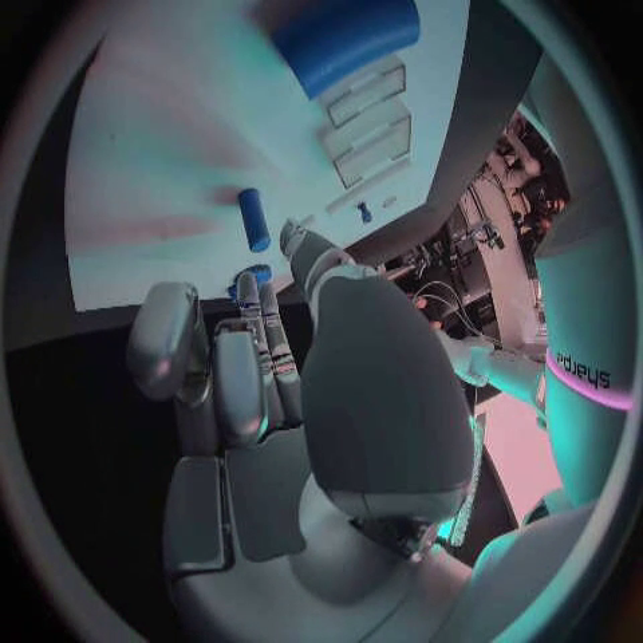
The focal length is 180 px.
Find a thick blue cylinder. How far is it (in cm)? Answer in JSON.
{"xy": [255, 227], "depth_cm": 11.1}
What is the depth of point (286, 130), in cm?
9.3
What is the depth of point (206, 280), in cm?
21.8
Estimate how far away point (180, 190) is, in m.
0.09
